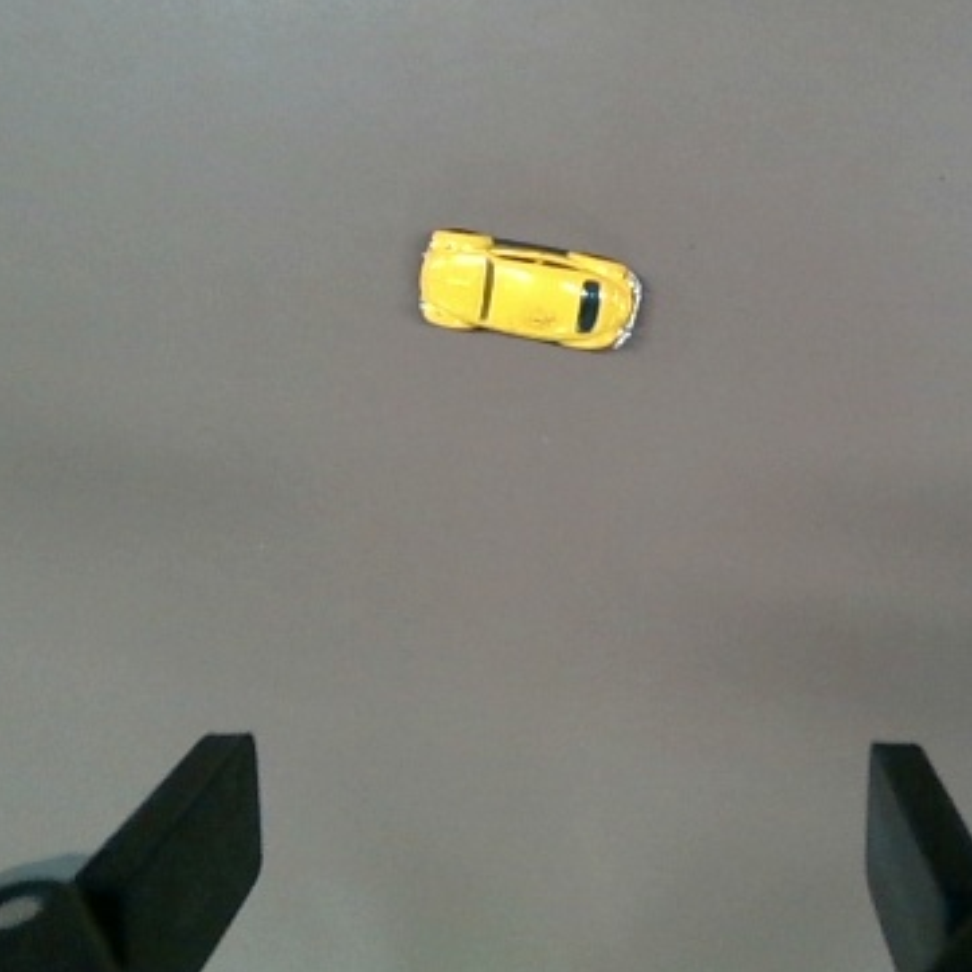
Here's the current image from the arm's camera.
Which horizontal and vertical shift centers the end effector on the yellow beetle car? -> left: 42 millimetres, up: 67 millimetres
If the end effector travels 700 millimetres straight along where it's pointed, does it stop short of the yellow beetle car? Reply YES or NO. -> NO
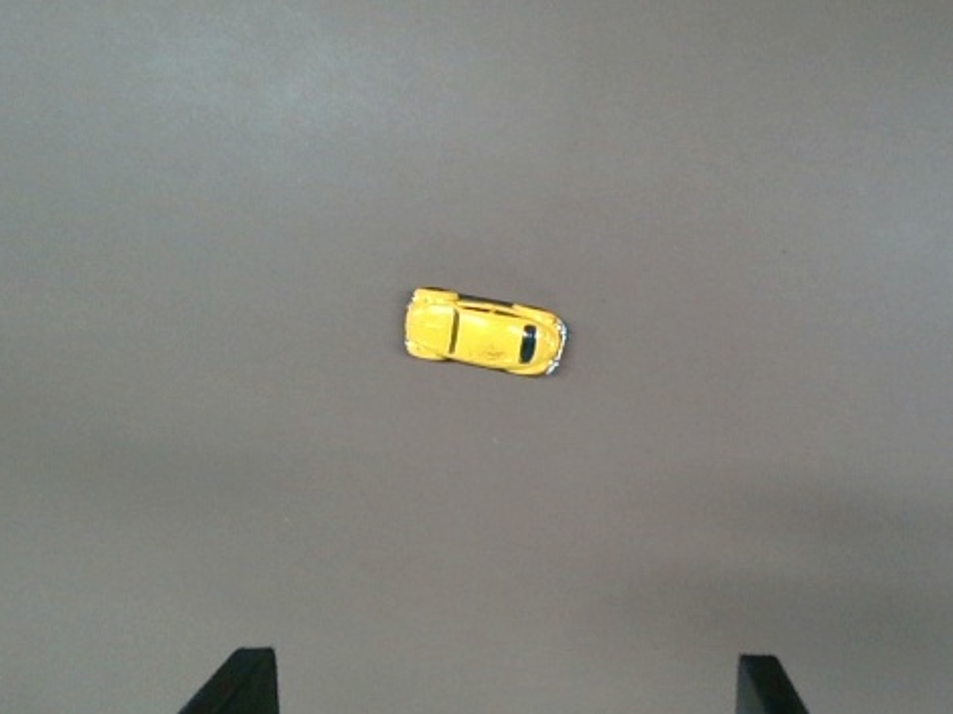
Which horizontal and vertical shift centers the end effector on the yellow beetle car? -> left: 62 millimetres, up: 57 millimetres
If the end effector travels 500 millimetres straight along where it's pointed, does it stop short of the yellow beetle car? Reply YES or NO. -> NO
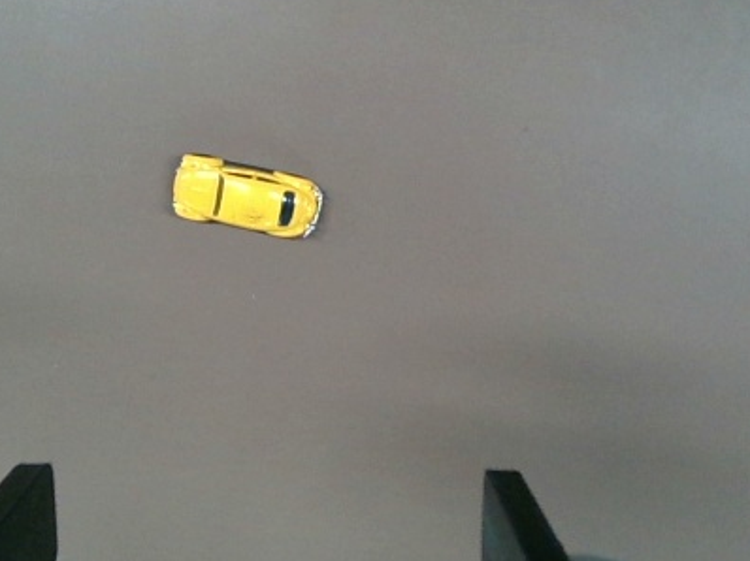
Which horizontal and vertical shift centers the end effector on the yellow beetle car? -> left: 23 millimetres, up: 30 millimetres
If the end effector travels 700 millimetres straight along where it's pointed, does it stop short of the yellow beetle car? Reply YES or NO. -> NO
